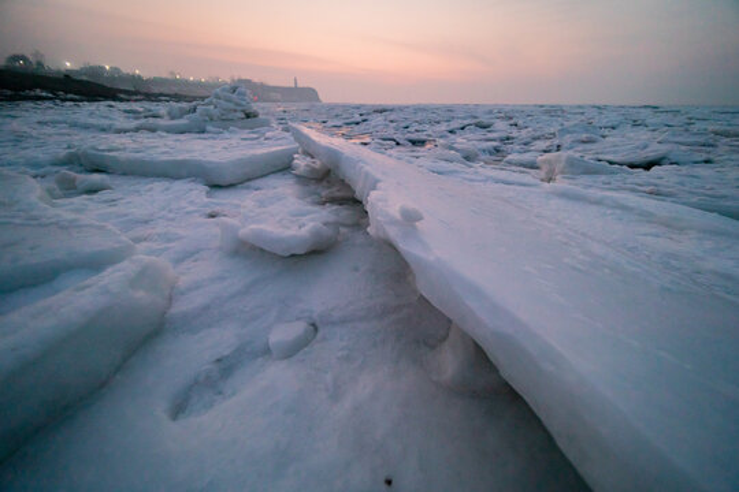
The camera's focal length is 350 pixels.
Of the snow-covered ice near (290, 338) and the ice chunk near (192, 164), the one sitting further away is the ice chunk.
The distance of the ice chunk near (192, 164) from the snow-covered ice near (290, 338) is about 8.5 ft.
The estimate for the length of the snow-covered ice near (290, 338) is 0.7 ft.
